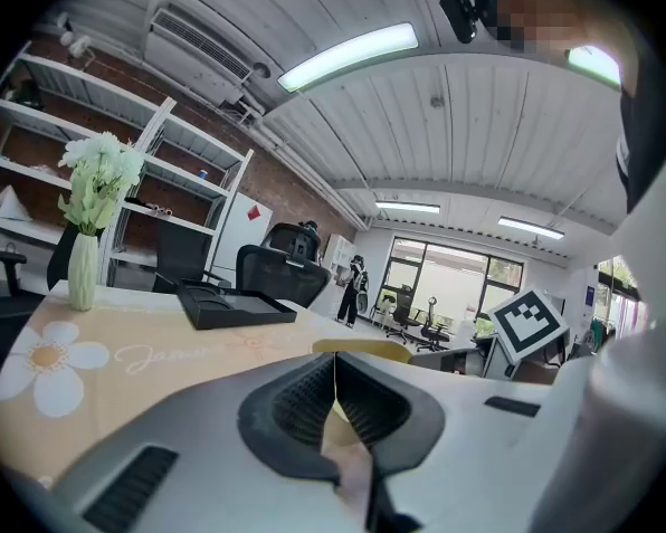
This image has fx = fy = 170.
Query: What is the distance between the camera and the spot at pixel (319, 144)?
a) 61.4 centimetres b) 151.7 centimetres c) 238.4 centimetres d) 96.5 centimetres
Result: c
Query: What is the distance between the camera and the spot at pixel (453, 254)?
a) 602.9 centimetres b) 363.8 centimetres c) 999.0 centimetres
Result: b
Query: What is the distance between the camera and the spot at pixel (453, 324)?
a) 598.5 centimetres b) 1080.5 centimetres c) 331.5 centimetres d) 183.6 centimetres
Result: c
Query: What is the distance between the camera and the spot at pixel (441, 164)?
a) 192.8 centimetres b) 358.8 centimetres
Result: a
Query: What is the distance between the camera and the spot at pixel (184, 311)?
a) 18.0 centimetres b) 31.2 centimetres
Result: b
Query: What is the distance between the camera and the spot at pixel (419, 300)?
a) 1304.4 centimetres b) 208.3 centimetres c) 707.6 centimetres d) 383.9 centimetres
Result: d
